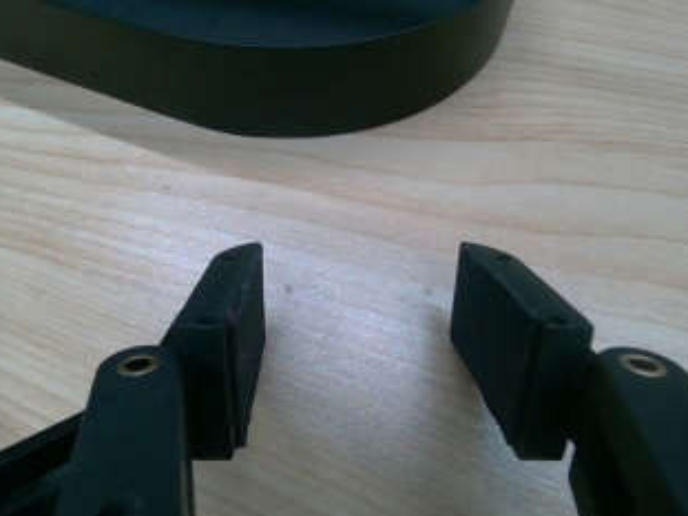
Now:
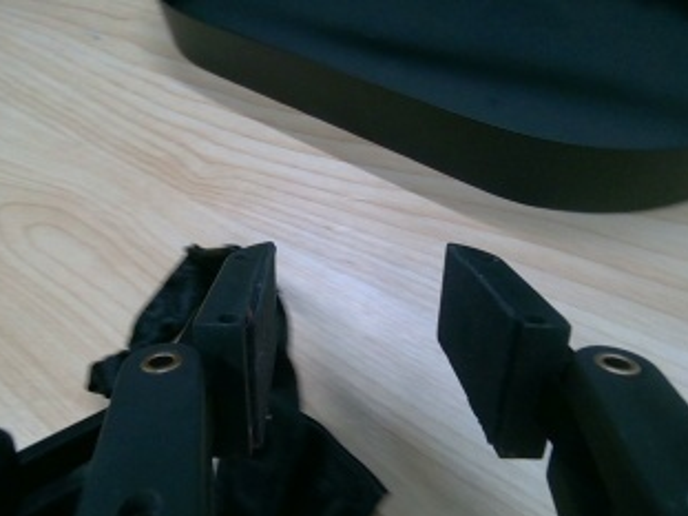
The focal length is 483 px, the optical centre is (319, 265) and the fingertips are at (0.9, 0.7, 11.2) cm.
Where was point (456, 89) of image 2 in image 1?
[170, 11]
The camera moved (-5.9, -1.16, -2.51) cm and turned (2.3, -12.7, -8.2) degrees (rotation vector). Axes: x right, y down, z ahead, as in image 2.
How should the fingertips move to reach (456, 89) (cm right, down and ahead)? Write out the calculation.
Same point in image 1: (170, 11)
Lens distortion: small
Without the rotation = (170, 11) rotated by (-2.3, 12.7, 8.2) degrees = (317, 33)
Disparity in x = 317 − 456 = -139 px
Pixels from centre = 317 − 319 = -2 px
Depth = (focal length × move right − pixels from centre × move ahead) / disparity = (483 × (-5.9) − (-2) × (-2.51)) / (-139) = (-2849.7 − 5.02) / (-139) = -2854.72 / (-139) = 20.5 cm
Right of the camera = (x − centre x) × depth / focal length = (456 − 319) × 20.5 / 483 = 5.8 cm
Down from the camera = (y − centre y) × depth / focal length = (89 − 265) × 20.5 / 483 = -7.5 cm
From the fingertips = (right, down, depth) − fingertips = (5.8, -7.5, 20.5) − (0.9, 0.7, 11.2) = (4.9, -8.2, 9.3) cm
Between the fingers? no
